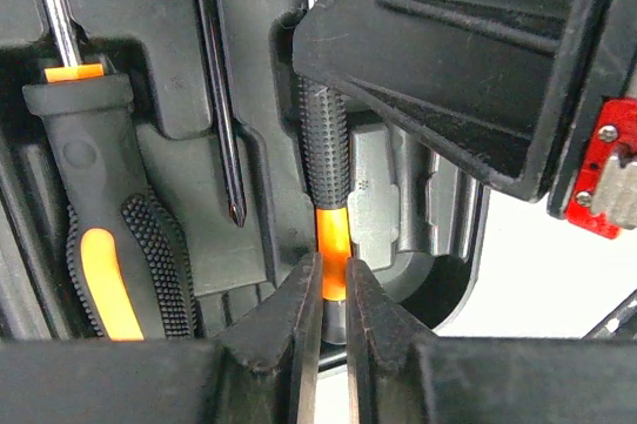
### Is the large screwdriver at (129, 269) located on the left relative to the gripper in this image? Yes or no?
yes

